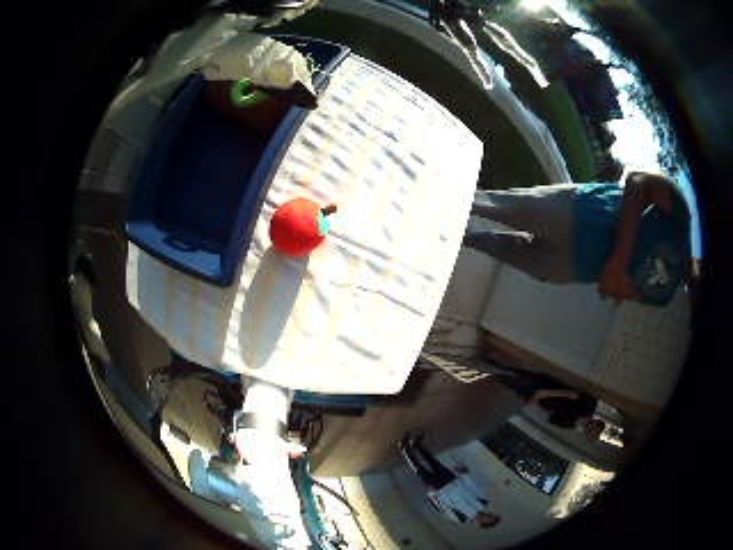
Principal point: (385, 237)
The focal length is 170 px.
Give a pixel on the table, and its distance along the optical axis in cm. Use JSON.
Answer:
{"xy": [390, 230], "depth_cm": 31.8}

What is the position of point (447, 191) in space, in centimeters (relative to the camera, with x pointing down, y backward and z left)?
(-14.0, -36.1, -14.8)

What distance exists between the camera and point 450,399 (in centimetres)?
159.9

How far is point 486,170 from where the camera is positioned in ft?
4.690

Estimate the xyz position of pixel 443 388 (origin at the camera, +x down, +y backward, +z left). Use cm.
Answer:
(149.3, -153.0, -67.5)

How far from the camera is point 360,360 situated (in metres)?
0.317

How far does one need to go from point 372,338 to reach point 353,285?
0.117 m

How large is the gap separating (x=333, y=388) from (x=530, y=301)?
161.4 centimetres

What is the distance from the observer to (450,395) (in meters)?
1.581

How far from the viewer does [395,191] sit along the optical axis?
1.033 ft

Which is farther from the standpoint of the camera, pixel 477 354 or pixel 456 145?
pixel 477 354

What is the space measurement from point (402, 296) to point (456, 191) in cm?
27.2

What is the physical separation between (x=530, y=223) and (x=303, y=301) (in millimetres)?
772

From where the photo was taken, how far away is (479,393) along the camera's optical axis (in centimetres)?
181.9

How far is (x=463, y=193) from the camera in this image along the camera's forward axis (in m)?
0.381

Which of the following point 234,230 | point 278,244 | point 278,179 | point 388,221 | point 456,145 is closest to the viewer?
point 234,230

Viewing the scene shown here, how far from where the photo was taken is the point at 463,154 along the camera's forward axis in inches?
14.72
